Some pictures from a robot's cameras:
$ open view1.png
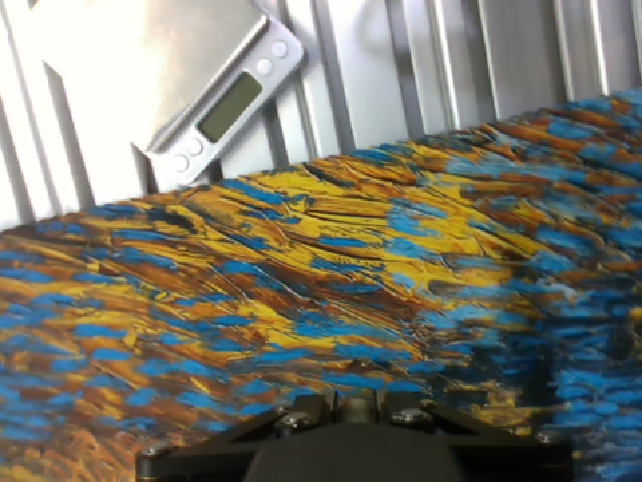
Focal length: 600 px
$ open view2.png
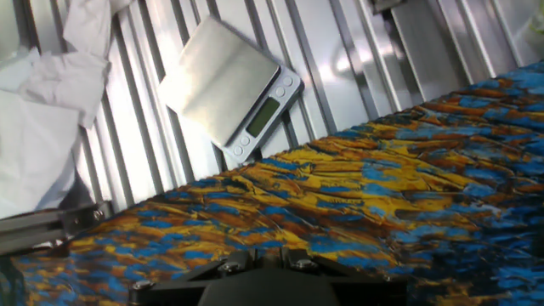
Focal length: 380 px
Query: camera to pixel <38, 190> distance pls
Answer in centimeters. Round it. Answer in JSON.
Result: {"value_cm": 45}
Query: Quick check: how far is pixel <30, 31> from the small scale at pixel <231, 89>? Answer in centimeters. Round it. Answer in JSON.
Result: {"value_cm": 30}
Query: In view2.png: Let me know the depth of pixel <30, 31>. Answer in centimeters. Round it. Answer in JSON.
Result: {"value_cm": 49}
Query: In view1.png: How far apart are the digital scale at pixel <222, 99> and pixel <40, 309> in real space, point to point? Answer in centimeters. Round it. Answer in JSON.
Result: {"value_cm": 17}
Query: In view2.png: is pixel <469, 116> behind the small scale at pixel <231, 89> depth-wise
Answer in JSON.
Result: {"value": false}
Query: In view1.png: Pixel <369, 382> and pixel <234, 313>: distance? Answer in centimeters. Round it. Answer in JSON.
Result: {"value_cm": 9}
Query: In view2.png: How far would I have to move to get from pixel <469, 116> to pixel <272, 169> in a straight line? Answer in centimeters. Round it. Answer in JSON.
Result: {"value_cm": 18}
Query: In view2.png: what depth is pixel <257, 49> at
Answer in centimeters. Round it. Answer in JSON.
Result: {"value_cm": 37}
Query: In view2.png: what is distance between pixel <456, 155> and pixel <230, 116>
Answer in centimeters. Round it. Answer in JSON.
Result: {"value_cm": 21}
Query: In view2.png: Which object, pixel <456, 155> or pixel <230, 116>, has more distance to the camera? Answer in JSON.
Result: {"value": "pixel <230, 116>"}
